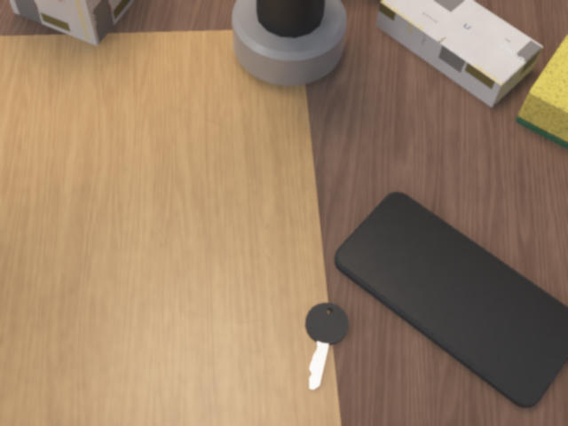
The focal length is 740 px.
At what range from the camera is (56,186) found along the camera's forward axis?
1.644 ft

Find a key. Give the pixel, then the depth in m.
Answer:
(324, 335), 0.452 m

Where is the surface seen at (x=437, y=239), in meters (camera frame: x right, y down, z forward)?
(0.099, 0.017, 0.483)

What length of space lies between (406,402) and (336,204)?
13.9cm

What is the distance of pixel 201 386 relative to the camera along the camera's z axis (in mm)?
437

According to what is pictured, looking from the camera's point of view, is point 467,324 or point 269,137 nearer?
point 467,324

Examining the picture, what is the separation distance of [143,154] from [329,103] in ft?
0.459

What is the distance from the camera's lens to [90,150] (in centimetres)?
51.7

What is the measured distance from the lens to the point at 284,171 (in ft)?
1.685

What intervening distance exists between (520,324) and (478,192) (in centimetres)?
10.0

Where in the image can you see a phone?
(459, 297)

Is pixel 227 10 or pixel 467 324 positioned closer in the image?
pixel 467 324

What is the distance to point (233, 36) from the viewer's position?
1.795 feet

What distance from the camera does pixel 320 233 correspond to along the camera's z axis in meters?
0.490

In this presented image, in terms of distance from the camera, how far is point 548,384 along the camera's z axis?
43.8cm

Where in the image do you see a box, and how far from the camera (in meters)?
[462,43], 0.544 meters

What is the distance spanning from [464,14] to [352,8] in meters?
0.089

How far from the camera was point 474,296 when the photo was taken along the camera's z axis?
18.24 inches

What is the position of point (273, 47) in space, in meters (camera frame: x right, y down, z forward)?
(-0.007, -0.116, 0.523)
